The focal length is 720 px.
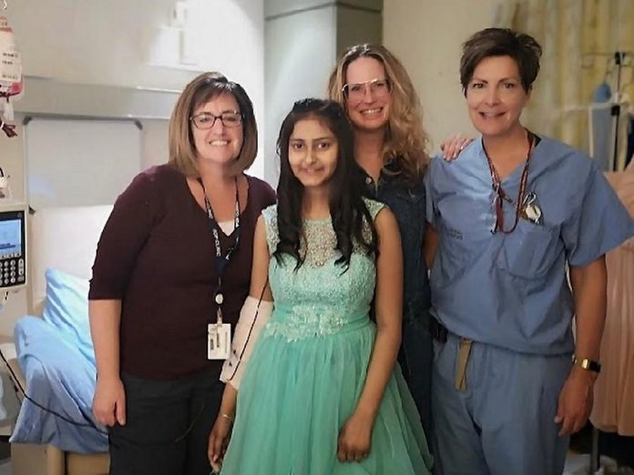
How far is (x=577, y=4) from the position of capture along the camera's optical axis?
2949 millimetres

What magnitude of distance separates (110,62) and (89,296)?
175 centimetres

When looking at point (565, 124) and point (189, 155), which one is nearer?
point (189, 155)

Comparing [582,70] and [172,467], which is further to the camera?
[582,70]

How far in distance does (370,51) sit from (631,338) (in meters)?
1.32

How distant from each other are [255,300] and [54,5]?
188cm

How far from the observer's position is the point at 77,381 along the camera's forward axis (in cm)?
217

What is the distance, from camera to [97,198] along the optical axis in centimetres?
310

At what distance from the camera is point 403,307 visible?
176 centimetres

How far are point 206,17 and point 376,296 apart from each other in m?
2.37

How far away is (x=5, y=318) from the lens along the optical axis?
2.83m

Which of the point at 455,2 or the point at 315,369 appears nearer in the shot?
the point at 315,369

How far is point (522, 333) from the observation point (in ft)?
5.18

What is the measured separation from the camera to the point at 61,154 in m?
2.96

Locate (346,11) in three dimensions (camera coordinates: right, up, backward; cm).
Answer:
(14, 111, -351)

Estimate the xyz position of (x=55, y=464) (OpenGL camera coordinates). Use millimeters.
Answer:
(-790, -685, -2164)

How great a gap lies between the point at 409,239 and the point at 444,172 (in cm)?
18

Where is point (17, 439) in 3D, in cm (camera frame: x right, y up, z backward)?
(-87, -59, -209)

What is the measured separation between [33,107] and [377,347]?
189cm

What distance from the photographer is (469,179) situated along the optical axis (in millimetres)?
1681

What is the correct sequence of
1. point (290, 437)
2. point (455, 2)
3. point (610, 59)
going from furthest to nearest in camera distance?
point (455, 2) > point (610, 59) > point (290, 437)

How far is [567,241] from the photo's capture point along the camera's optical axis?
159cm

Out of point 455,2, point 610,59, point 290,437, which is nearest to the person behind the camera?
point 290,437
